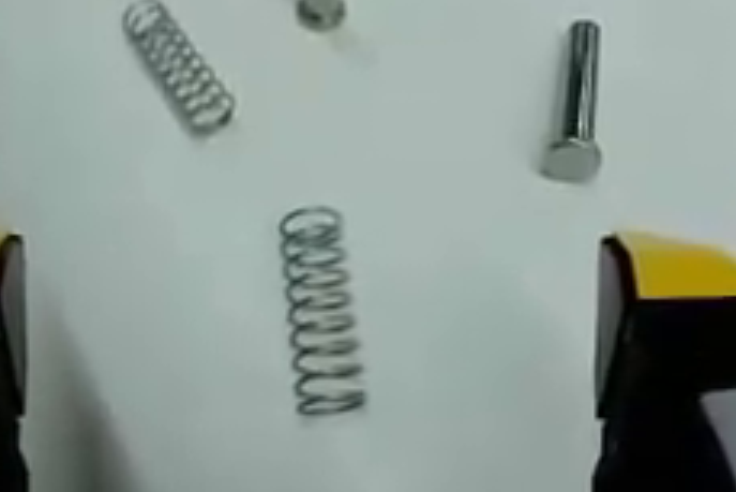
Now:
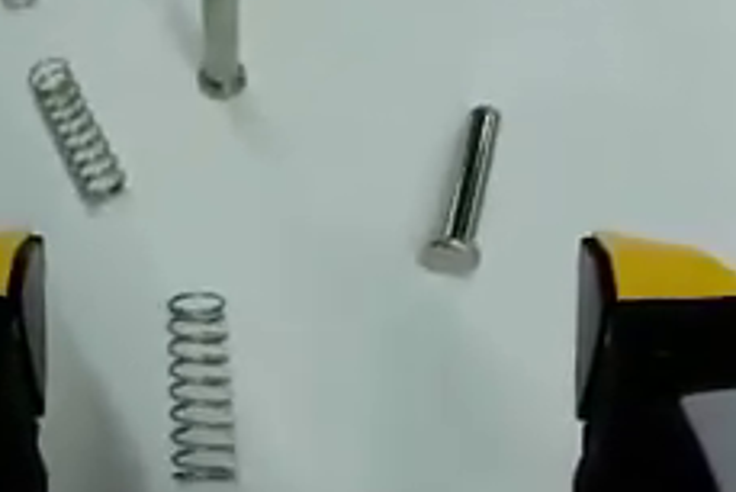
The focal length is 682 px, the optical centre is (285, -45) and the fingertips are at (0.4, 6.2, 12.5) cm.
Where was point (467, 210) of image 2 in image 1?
[580, 117]
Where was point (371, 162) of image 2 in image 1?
[476, 80]
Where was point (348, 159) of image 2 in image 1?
[453, 78]
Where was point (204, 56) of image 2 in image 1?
out of view
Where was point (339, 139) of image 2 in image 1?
[442, 61]
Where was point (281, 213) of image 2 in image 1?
[391, 131]
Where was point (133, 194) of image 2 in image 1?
[242, 123]
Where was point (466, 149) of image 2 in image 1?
[570, 63]
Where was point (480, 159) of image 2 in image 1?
[586, 70]
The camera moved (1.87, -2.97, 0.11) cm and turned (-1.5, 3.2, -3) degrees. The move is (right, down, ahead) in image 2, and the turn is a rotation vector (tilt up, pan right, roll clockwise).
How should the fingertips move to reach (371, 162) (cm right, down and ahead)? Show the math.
In image 1: (476, 80)
Lens distortion: small
Without the rotation = (476, 80) rotated by (1.5, -3.2, 3) degrees = (429, 69)
Parallax in y = 69 - 162 = -93 px
Pixels from centre = 69 - (-45) = 114 px
Depth = (focal length * move down - pixels from centre * move ahead) / parallax = (682 * (-2.97) - 114 * 0.11) / (-93) = (-2025.54 - 12.54) / (-93) = -2038.08 / (-93) = 21.9 cm
Right of the camera: about 2.9 cm
Down from the camera: about 6.9 cm
From the fingertips = (right, down, depth) - fingertips = (2.9, 6.9, 21.9) - (0.4, 6.2, 12.5) = (2.5, 0.7, 9.4) cm
Would closing now pinch that exact spot? no
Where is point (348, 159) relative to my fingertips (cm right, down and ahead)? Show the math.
In image 1: (453, 78)
Lens distortion: small
Without the rotation = (453, 78) rotated by (1.5, -3.2, 3) degrees = (406, 66)
Parallax in y = 66 - 159 = -93 px
Pixels from centre = 66 - (-45) = 111 px
Depth = (focal length * move down - pixels from centre * move ahead) / parallax = (682 * (-2.97) - 111 * 0.11) / (-93) = (-2025.54 - 12.21) / (-93) = -2037.75 / (-93) = 21.9 cm
Right of the camera: about 2.1 cm
Down from the camera: about 6.8 cm
From the fingertips = (right, down, depth) - fingertips = (2.1, 6.8, 21.9) - (0.4, 6.2, 12.5) = (1.7, 0.6, 9.4) cm
Would closing now pinch that exact spot? no
